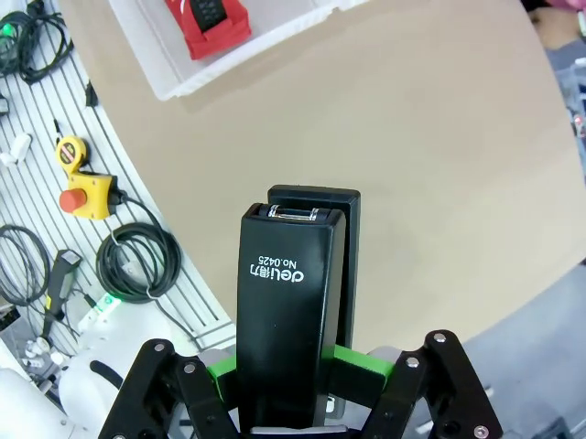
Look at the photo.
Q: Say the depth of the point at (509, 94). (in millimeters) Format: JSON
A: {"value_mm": 360}
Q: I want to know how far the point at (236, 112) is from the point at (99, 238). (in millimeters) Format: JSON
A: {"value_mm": 392}
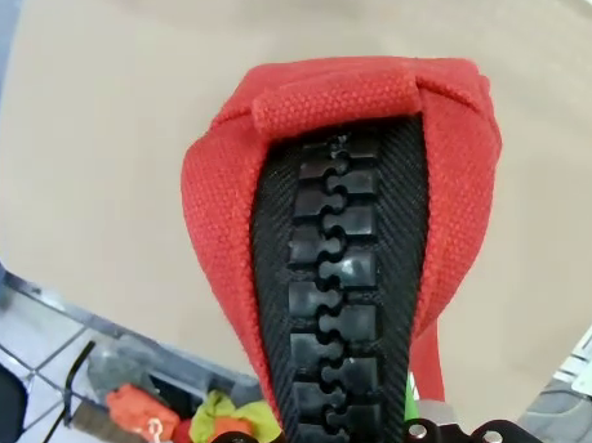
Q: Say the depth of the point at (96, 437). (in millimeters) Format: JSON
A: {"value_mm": 1574}
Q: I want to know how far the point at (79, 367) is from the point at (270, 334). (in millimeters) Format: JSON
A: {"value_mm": 1720}
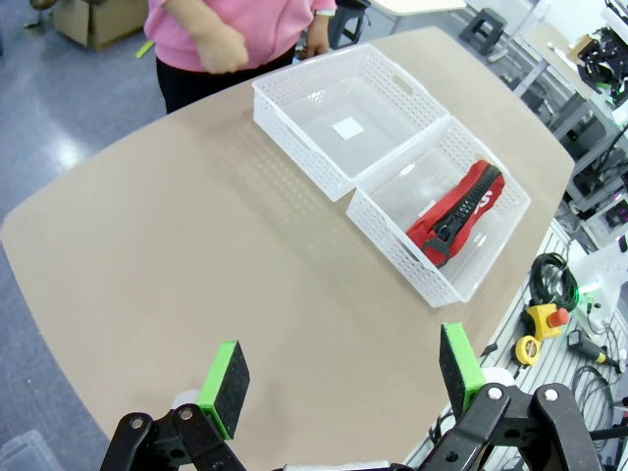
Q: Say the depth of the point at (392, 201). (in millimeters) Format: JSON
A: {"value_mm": 553}
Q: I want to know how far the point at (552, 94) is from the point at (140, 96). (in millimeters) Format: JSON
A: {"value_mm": 3533}
